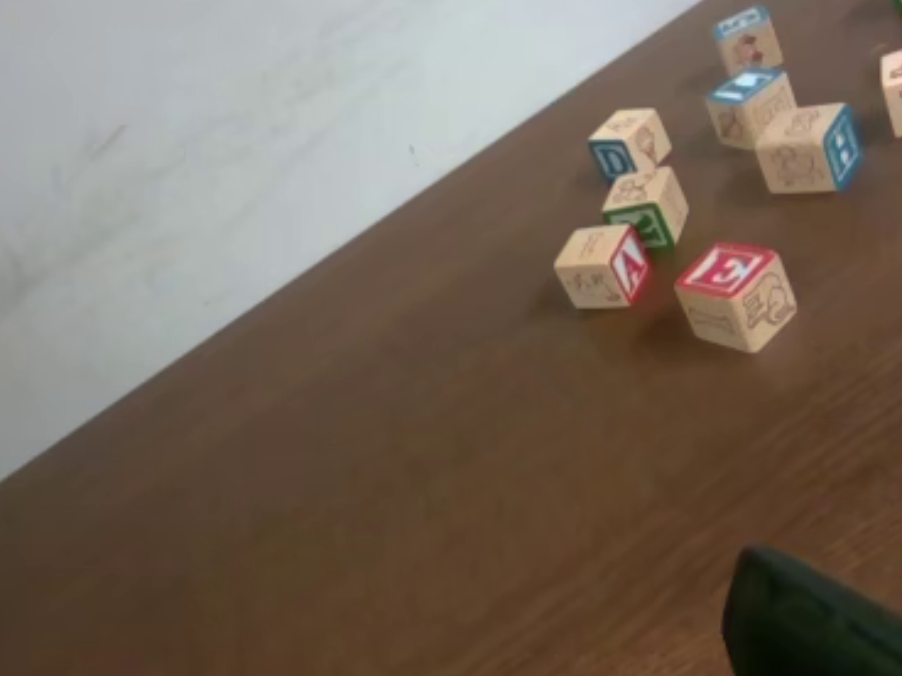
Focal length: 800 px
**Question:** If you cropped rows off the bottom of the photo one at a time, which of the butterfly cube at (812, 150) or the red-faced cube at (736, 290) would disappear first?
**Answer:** The red-faced cube.

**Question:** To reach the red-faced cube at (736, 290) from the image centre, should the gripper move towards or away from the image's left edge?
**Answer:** Away from.

